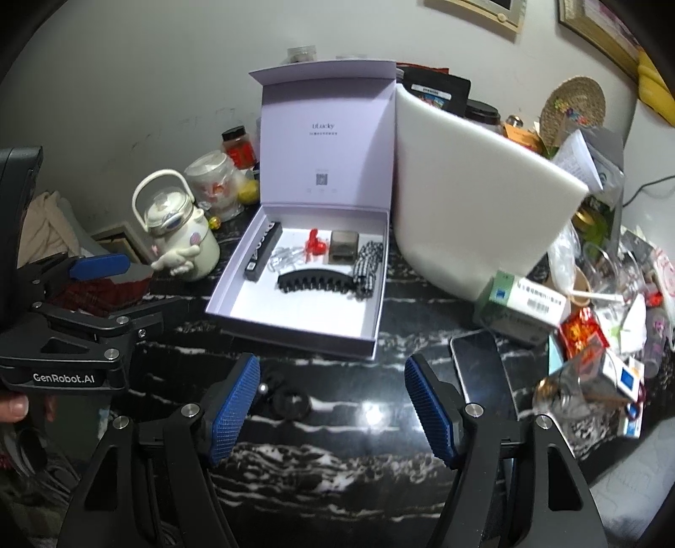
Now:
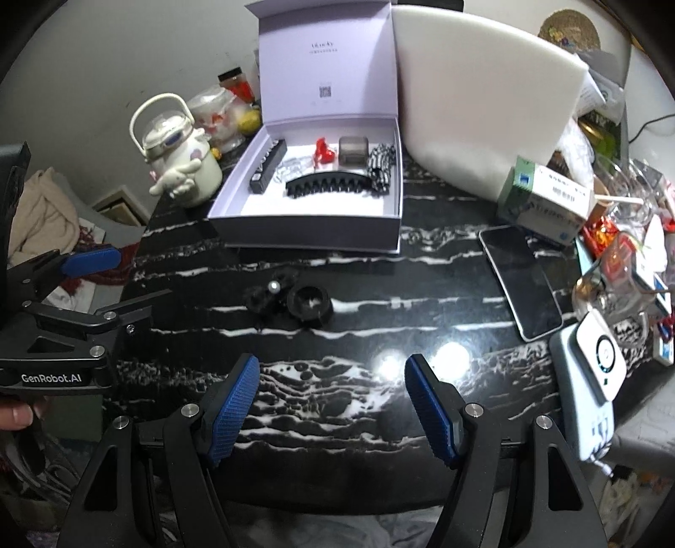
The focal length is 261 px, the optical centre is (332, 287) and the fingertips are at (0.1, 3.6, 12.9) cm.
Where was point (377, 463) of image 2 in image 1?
[339, 527]
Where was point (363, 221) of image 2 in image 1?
[342, 339]
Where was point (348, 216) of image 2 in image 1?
[330, 335]
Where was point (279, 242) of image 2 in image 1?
[269, 338]
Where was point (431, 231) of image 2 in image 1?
[406, 338]
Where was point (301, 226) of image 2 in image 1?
[288, 335]
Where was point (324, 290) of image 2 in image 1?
[304, 395]
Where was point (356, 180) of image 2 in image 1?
[343, 281]
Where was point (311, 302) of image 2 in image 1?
[294, 399]
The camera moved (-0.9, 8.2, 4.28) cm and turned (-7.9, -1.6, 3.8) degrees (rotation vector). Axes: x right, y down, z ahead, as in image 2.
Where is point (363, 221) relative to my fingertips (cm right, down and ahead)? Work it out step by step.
In image 1: (342, 339)
Lens distortion: small
Without the rotation = (342, 339) rotated by (7.9, 1.6, -3.8) degrees = (351, 301)
Shift in y = 301 - 221 = 80 px
Pixels from centre = 301 - 287 = 14 px
Depth = (focal length * move down - pixels from centre * move ahead) / shift = (261 * 8.2 - 14 * 4.28) / 80 = (2140.2 - 59.92) / 80 = 2080.28 / 80 = 26.0 cm
Right of the camera ≈ 3.1 cm
Down from the camera ≈ -6.8 cm
Offset = (right, down, depth) - fingertips = (3.1, -6.8, 26.0) - (0.1, 3.6, 12.9) = (3.0, -10.4, 13.1) cm
Would closing now pinch that exact spot? no
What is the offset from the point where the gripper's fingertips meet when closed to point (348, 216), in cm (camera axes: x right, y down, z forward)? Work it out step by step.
In image 1: (330, 335)
Lens distortion: small
Without the rotation = (330, 335) rotated by (7.9, 1.6, -3.8) degrees = (339, 298)
Shift in y = 298 - 216 = 82 px
Pixels from centre = 298 - 287 = 11 px
Depth = (focal length * move down - pixels from centre * move ahead) / shift = (261 * 8.2 - 11 * 4.28) / 82 = (2140.2 - 47.08) / 82 = 2093.12 / 82 = 25.5 cm
Right of the camera ≈ 1.6 cm
Down from the camera ≈ -7.2 cm
Offset = (right, down, depth) - fingertips = (1.6, -7.2, 25.5) - (0.1, 3.6, 12.9) = (1.5, -10.8, 12.6) cm
Would closing now pinch that exact spot? no
